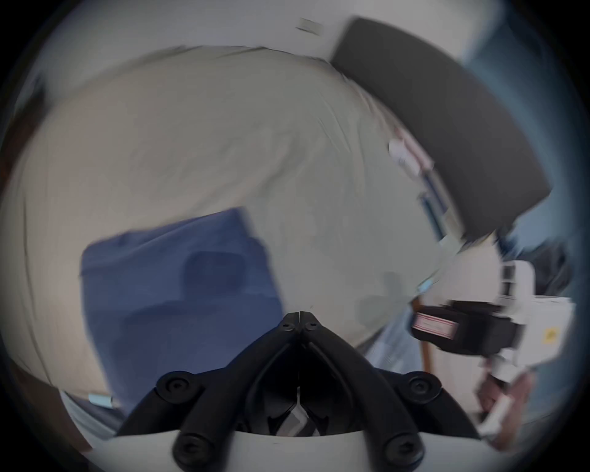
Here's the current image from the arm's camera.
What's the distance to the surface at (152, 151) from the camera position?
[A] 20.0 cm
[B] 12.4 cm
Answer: [A]
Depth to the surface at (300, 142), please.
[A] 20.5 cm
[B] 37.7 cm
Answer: [B]
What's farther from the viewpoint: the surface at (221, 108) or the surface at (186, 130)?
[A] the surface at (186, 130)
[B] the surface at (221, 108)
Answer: [B]
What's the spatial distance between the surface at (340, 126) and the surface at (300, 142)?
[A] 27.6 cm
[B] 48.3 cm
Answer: [A]
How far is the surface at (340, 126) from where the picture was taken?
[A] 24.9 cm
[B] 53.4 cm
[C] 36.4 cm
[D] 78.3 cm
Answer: [B]
